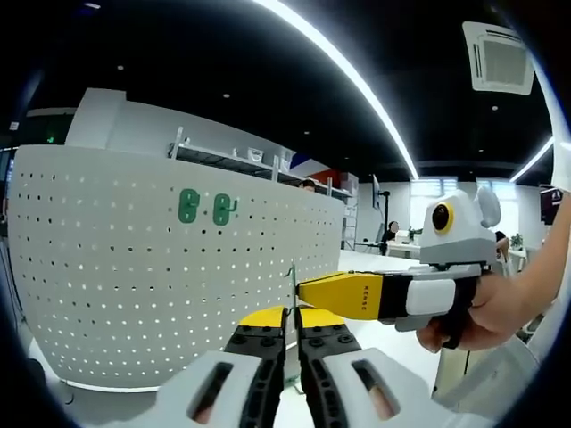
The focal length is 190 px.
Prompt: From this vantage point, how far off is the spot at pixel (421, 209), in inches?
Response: 181.7in

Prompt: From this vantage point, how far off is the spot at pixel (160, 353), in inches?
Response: 7.0in

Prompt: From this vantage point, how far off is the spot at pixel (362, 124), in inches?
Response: 112.8in

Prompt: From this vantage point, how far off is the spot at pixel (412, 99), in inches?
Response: 75.3in

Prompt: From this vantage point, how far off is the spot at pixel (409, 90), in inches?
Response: 69.3in

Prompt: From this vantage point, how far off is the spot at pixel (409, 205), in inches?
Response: 189.8in

